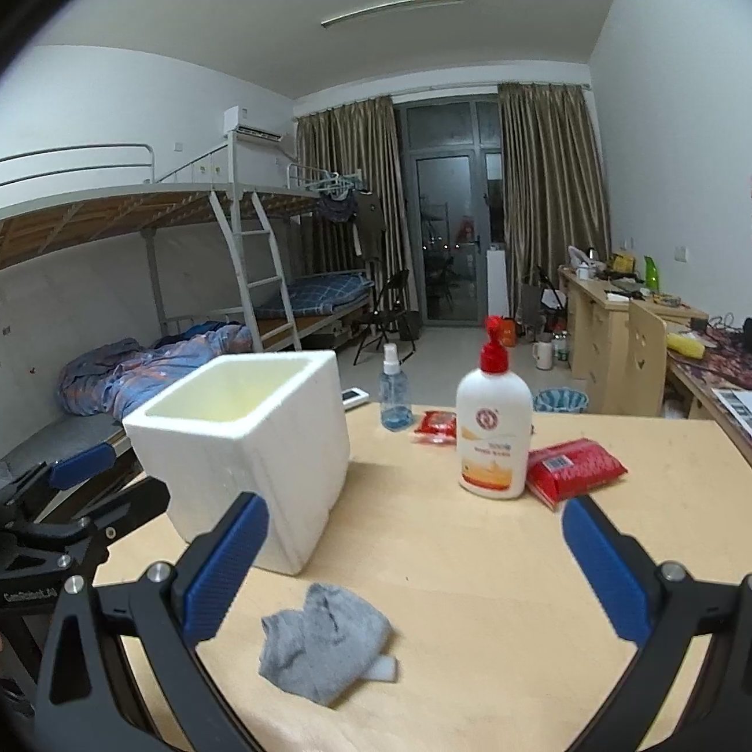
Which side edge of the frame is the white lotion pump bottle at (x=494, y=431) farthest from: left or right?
left

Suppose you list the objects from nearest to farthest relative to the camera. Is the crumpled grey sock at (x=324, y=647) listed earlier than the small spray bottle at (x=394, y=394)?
yes

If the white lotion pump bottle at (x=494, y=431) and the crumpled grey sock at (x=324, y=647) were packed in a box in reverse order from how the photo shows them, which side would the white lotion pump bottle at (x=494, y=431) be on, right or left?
left

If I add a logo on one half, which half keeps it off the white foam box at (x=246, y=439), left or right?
right

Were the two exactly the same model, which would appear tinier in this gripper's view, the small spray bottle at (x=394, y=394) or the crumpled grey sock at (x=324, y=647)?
the small spray bottle

